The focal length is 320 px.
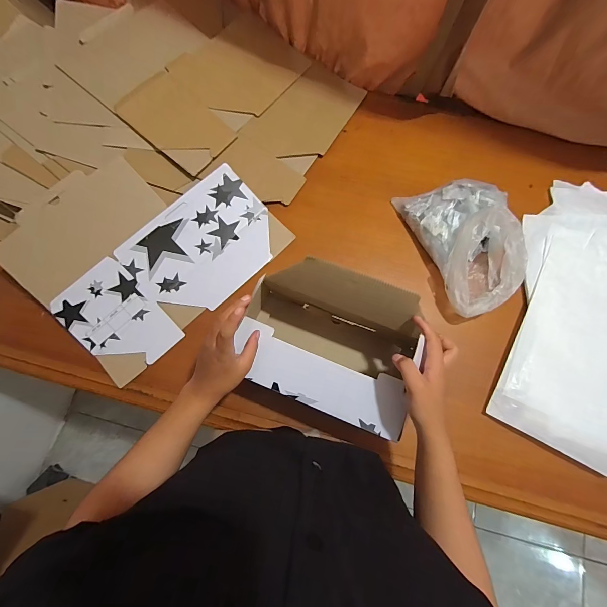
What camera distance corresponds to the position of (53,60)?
1.928 feet

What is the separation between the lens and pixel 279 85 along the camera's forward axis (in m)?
0.70

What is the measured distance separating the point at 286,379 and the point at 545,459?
18.06 inches

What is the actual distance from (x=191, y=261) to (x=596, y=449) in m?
0.77

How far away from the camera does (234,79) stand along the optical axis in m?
0.67

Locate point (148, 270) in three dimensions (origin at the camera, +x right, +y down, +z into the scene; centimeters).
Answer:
(-29.0, -6.2, 59.4)

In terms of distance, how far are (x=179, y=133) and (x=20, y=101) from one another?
0.874ft

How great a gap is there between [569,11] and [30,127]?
0.92 meters

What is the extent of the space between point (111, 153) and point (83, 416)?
3.687 ft

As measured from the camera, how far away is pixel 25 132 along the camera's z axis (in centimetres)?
56.2

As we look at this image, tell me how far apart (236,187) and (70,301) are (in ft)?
1.22

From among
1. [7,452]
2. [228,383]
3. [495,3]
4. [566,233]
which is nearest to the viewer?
[228,383]

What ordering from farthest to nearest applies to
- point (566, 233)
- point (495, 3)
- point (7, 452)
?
1. point (7, 452)
2. point (566, 233)
3. point (495, 3)

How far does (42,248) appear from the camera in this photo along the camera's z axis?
22.29 inches

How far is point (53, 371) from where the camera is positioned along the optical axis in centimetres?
56.7

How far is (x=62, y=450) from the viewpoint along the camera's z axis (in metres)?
1.25

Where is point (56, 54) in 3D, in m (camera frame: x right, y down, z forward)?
(-0.458, -0.463, 0.589)

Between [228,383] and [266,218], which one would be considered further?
[266,218]

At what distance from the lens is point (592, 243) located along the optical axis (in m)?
0.61

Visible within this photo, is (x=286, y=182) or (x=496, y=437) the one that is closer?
(x=496, y=437)

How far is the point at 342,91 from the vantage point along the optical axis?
0.73 m

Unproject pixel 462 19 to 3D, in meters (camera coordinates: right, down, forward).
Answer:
(0.260, -0.464, 0.519)

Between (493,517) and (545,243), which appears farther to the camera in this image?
(493,517)
